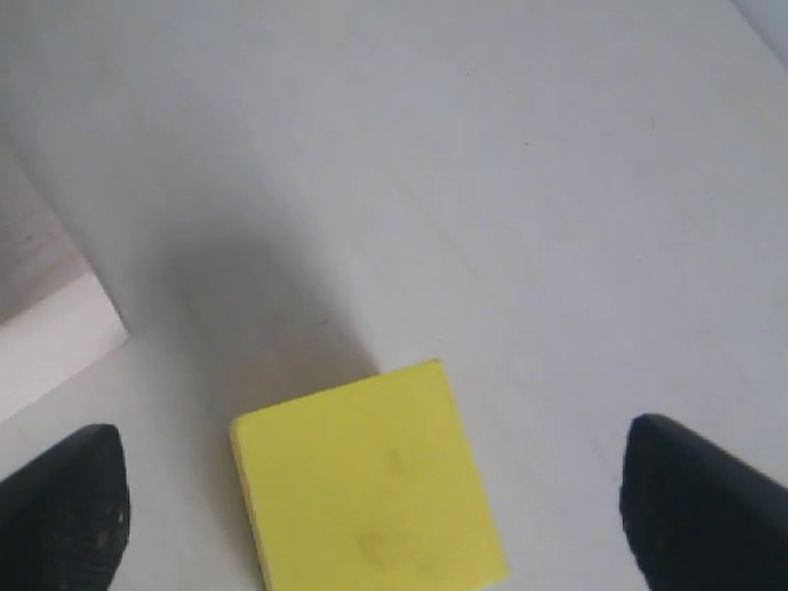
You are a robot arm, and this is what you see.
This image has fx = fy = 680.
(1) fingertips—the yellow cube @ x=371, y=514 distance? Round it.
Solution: Around 6 centimetres.
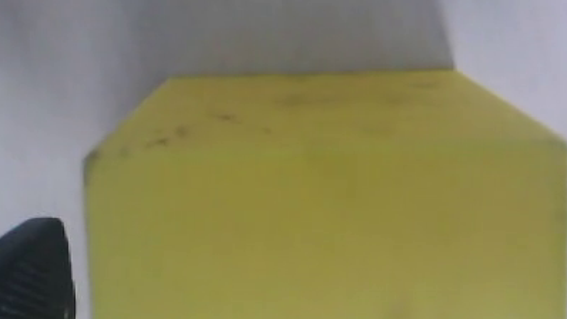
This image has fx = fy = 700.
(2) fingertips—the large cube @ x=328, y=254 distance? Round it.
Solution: Around 4 centimetres.
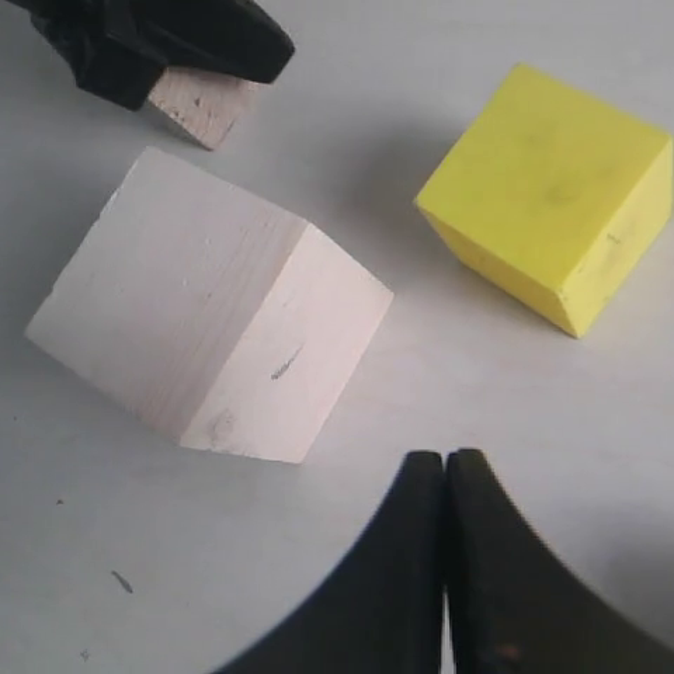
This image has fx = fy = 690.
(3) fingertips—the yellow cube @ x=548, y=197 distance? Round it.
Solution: Around 12 centimetres.
